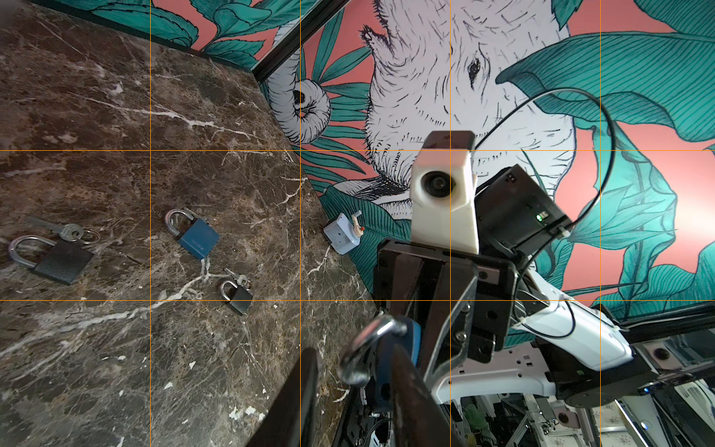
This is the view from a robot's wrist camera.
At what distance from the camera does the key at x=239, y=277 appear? Approximately 39.2 centimeters
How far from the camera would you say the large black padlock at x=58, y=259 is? Approximately 23.0 centimeters
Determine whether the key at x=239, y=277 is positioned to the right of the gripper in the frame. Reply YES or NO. NO
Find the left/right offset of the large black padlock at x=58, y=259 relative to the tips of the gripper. Left 26.6 centimeters
